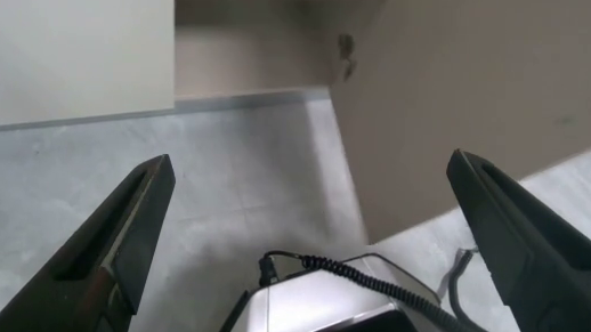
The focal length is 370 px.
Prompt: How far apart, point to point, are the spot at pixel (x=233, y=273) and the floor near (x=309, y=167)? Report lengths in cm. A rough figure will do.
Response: 32

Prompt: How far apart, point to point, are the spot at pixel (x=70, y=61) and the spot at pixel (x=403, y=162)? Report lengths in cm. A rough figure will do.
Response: 61

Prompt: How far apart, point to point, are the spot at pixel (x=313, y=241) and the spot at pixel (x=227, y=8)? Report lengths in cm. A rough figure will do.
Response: 57

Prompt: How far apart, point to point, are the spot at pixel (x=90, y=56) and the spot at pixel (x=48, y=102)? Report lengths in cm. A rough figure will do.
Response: 14

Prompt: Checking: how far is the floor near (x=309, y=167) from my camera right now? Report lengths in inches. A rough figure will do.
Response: 37

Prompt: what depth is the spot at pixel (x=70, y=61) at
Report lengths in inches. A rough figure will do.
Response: 23

